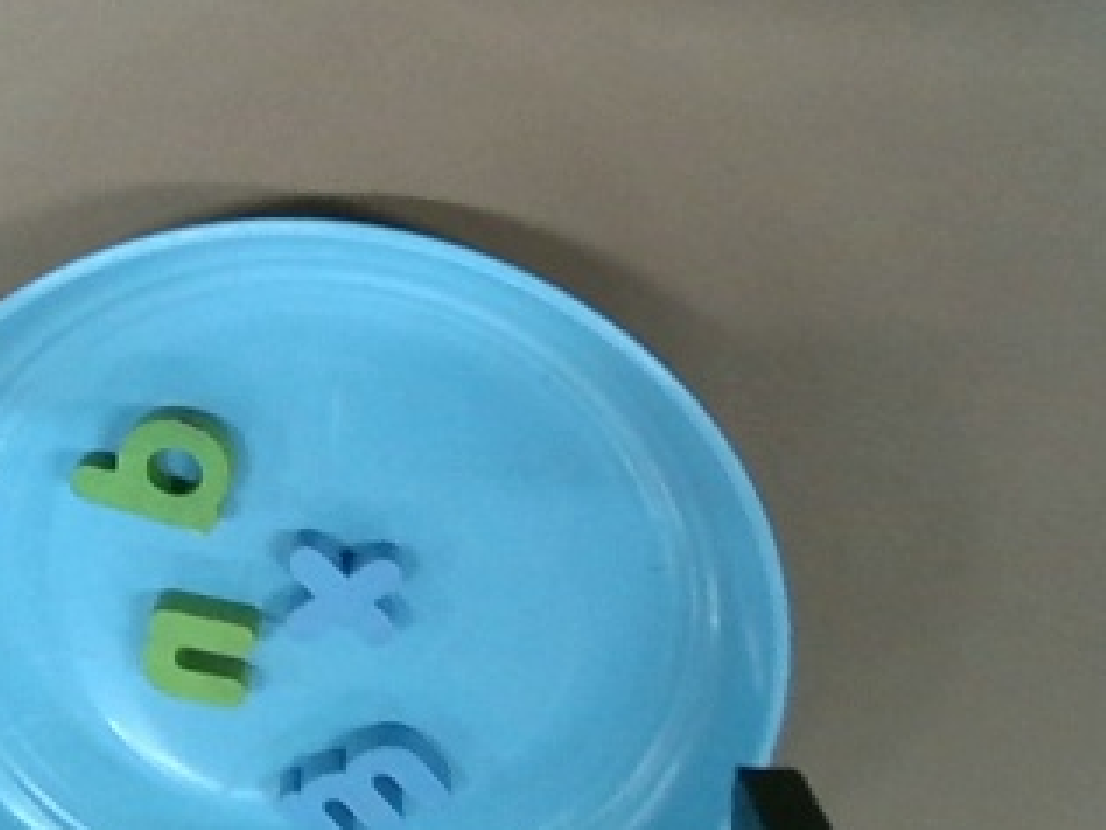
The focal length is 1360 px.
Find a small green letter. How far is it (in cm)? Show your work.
Position in the image: (169, 474)
Endpoints: (140, 516), (172, 413)
Size in the image = √((172 - 140)² + (516 - 413)²) = 108 px
Physical size ≈ 2.4 cm
Distance = focal length · physical size / size in the image = 1360 · 2.4 / 108 = 30.2 cm
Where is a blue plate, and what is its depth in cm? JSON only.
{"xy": [309, 593], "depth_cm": 30.1}
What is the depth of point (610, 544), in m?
0.294
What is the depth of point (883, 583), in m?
0.304
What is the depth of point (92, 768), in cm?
31.9
